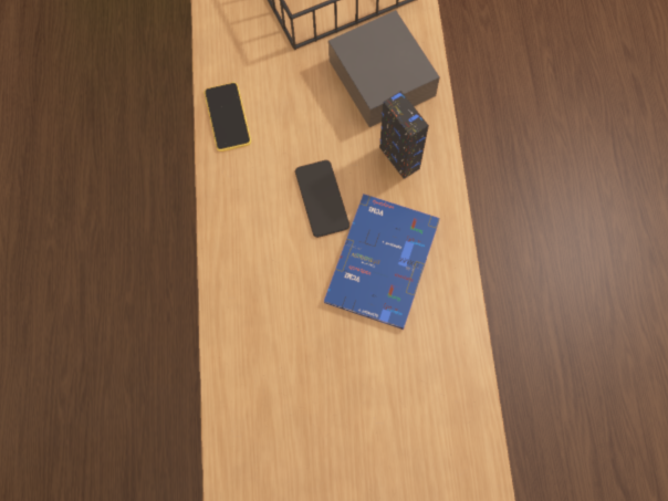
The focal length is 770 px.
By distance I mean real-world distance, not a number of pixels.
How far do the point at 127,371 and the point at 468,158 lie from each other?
3.633ft

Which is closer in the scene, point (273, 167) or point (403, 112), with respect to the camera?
point (403, 112)

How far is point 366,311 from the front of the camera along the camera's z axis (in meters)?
1.382

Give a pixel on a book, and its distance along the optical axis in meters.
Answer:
(382, 261), 1.412 meters

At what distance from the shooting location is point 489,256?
2.118m

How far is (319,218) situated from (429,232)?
0.208 meters

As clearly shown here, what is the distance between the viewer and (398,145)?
1392mm

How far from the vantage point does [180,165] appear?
7.297 ft

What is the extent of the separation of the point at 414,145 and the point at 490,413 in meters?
0.484

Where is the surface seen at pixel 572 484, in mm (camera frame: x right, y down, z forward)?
(593, 583, 1921)

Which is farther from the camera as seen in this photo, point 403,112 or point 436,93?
point 436,93

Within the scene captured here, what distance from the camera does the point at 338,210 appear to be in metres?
1.452

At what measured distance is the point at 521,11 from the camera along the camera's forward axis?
7.785ft

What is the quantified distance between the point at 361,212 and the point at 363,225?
0.081 ft

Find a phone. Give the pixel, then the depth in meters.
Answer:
[322,198], 1.461 meters

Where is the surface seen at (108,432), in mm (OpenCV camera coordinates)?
(-572, 464, 1985)

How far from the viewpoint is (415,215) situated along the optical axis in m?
1.440

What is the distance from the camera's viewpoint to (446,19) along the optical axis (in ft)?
7.771
